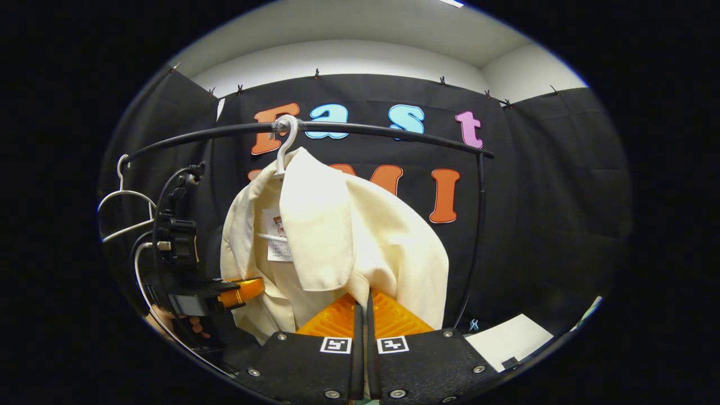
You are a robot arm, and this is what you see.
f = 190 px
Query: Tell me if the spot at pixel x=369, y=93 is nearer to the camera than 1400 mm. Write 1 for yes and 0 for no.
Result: 1
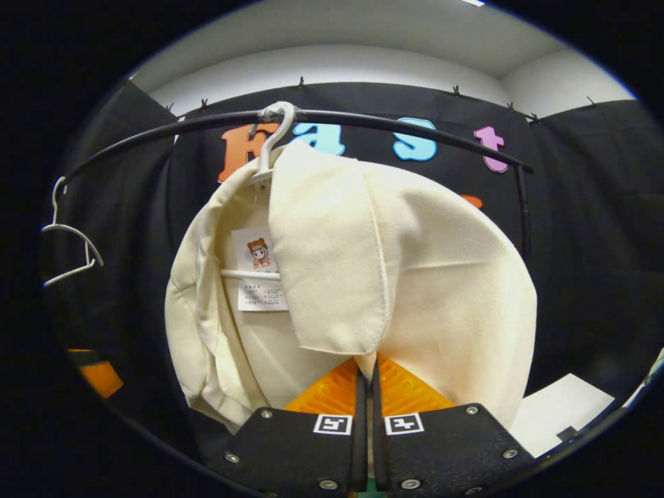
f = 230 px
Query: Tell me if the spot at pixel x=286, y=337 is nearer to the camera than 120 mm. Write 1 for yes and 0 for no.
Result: 0
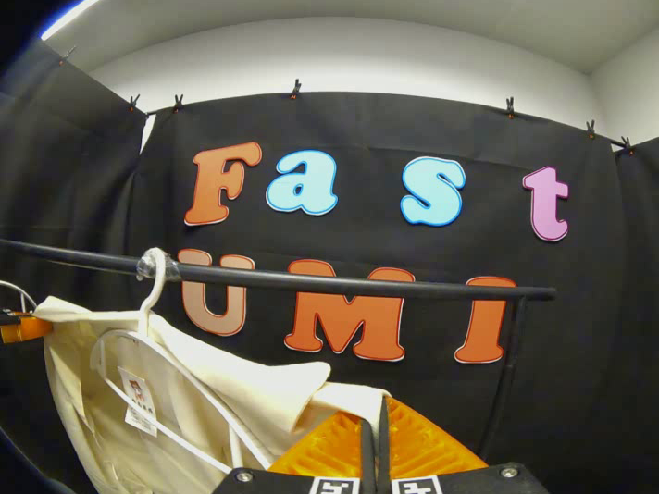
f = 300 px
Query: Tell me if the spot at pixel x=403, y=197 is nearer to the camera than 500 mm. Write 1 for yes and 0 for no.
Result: 0
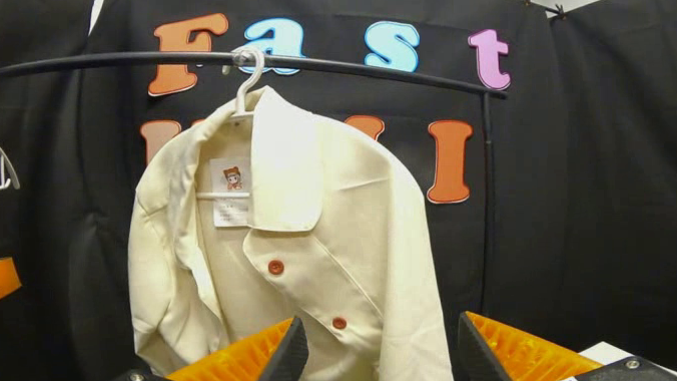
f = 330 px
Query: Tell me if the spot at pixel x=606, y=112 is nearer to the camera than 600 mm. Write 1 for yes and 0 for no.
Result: 0
